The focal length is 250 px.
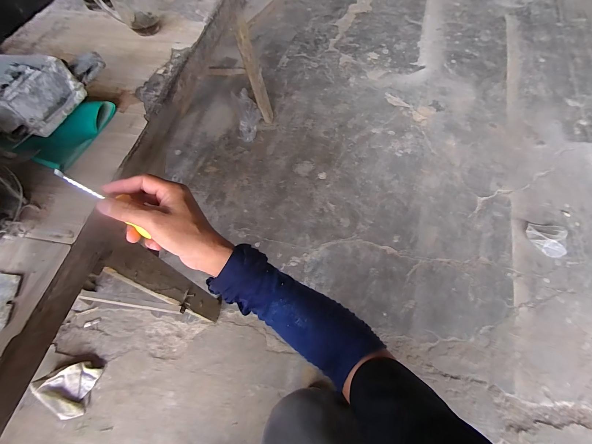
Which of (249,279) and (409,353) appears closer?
(249,279)

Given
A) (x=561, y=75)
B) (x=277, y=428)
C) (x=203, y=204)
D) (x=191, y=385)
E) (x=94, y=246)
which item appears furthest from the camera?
(x=561, y=75)

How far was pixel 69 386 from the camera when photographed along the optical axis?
0.609 m

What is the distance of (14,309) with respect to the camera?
25.4 cm

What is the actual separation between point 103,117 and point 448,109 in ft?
3.716

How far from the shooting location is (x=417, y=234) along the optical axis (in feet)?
2.569

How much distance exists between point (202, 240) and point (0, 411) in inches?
9.33

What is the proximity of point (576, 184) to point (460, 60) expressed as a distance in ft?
2.266

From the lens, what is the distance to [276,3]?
4.579 feet

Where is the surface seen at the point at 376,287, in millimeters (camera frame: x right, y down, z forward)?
(225, 183, 713)

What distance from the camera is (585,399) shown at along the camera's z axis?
57.7 cm

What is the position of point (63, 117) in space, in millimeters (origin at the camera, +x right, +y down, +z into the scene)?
(-295, -132, 322)

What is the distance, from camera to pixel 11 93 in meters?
0.269

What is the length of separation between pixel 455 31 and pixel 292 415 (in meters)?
1.682

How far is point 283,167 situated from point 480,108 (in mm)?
820

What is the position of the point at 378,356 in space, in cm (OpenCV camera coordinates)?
(9.4, 15.3, 28.9)

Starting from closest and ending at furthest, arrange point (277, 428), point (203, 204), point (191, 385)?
1. point (277, 428)
2. point (191, 385)
3. point (203, 204)

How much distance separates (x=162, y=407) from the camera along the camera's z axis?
23.46 inches

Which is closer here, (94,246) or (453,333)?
(94,246)

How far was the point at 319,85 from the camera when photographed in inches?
43.34

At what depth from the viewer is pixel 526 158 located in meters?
0.891

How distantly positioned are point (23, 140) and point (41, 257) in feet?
0.453
